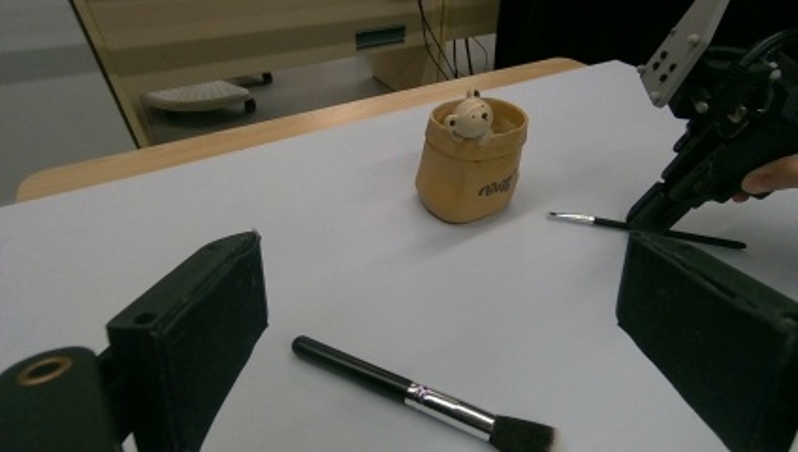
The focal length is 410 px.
Q: Does the width of the pouch exceed 0.03 m?
A. Yes
B. No
A: A.
Q: Estimate the real-world distance between the thin brush at pixel column 606, row 223 and the pouch at pixel column 471, row 161.
A. 0.243 m
B. 0.130 m
A: B.
Q: If I'm looking through this camera, how far away is the thin brush?
A. 0.205 m
B. 0.332 m
A: B.
